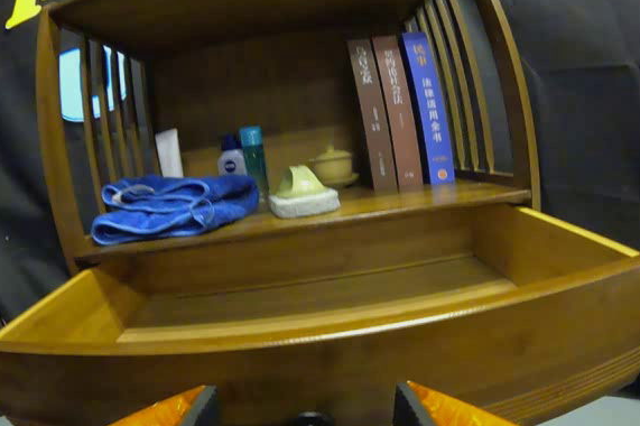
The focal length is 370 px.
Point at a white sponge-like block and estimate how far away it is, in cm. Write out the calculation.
Location: (321, 203)
Opposite edges: (270, 207), (339, 200)
Apparent span = √((339 − 270)² + (207 − 200)²) = 69 px
True span ≈ 7.6 cm
Distance from the camera = focal length × true span ÷ apparent span = 370 × 7.6 ÷ 69 = 40.8 cm
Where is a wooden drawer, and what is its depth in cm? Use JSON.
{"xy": [480, 301], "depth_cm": 15.9}
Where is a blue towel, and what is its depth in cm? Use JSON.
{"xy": [166, 205], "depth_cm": 40.6}
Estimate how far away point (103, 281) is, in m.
0.390
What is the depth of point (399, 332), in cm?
15.4
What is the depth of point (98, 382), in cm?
16.2
